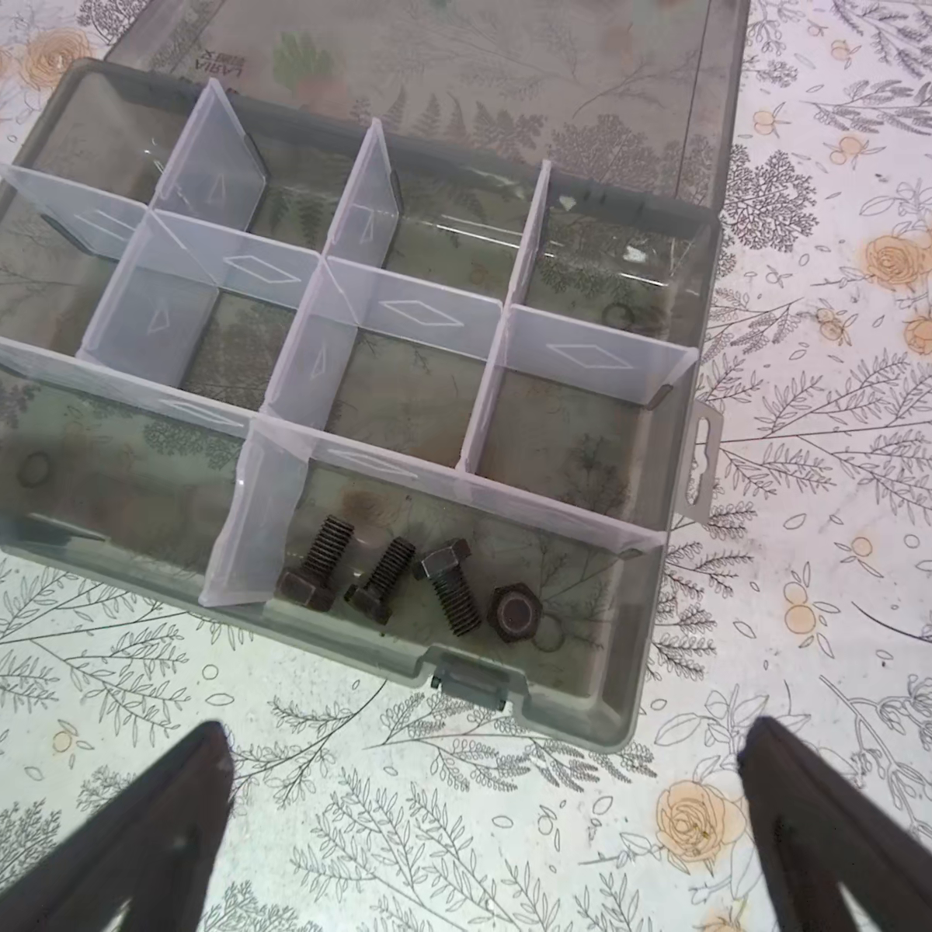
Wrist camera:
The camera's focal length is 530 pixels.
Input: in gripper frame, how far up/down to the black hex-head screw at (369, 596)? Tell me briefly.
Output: Move the gripper 5 cm down.
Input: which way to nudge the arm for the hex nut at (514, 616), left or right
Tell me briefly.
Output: Should be right.
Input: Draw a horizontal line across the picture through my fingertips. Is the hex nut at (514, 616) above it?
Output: Yes.
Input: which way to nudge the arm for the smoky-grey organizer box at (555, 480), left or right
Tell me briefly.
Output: Should be right.
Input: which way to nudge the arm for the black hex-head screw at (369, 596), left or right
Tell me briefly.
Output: Should be left.
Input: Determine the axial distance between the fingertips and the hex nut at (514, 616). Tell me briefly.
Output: Around 8 cm to go.
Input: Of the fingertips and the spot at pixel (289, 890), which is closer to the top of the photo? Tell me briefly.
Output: The fingertips are closer to the top edge than the spot at pixel (289, 890).
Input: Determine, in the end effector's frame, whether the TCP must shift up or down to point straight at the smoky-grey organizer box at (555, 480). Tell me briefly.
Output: It's down.
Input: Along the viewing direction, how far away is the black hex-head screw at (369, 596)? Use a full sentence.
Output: The camera is 21 cm from the black hex-head screw at (369, 596).
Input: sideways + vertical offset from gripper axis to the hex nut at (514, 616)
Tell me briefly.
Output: You'd move 1 cm right and 5 cm down.
